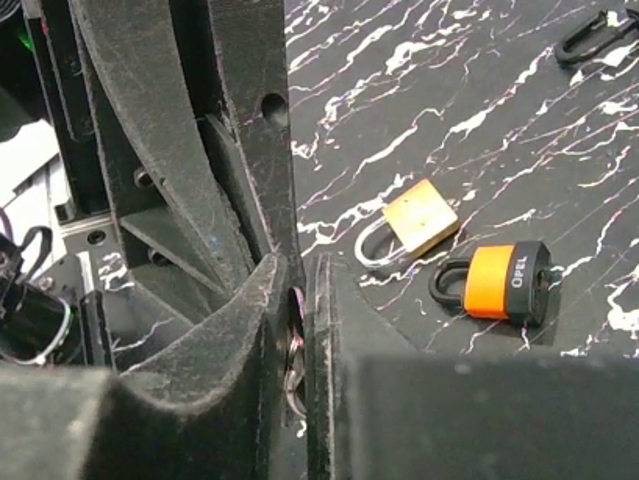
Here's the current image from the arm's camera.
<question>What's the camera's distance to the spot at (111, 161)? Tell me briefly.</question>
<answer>175 millimetres, roughly.</answer>
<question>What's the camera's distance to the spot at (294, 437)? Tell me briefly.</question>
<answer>388 millimetres, roughly.</answer>
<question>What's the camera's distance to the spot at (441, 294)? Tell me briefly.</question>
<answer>374 millimetres, roughly.</answer>
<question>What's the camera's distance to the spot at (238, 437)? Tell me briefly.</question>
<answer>64 millimetres, roughly.</answer>
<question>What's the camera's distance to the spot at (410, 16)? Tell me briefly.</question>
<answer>570 millimetres, roughly.</answer>
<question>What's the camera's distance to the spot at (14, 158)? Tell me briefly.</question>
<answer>769 millimetres, roughly.</answer>
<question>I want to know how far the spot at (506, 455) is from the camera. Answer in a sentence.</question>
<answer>It's roughly 32 millimetres from the lens.</answer>
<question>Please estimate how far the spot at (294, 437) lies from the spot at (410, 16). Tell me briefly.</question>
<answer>roughly 393 millimetres</answer>
